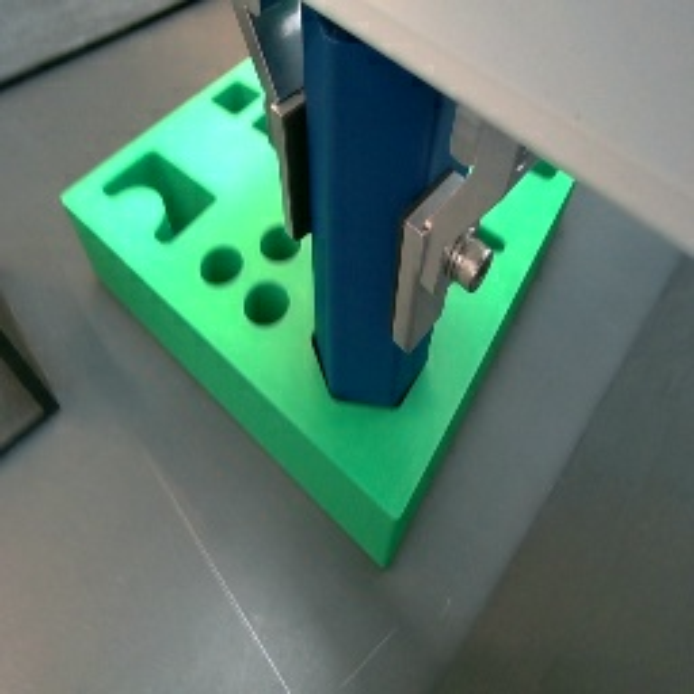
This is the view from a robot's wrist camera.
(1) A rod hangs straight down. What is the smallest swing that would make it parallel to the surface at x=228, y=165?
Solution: ~90°.
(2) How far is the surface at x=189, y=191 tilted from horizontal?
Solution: ~84°.
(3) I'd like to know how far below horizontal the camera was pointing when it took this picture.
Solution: ~53°.
